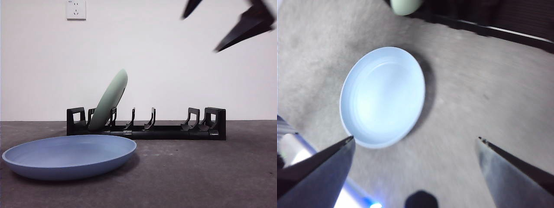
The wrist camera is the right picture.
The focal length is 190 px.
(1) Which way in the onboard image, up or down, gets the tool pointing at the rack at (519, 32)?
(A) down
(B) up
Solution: B
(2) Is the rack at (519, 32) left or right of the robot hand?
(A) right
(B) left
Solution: A
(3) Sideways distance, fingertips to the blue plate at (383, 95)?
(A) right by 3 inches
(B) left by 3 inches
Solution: B
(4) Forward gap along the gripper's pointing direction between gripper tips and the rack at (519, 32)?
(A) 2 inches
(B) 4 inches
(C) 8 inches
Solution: C
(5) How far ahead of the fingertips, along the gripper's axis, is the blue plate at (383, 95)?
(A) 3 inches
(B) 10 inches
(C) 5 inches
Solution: B
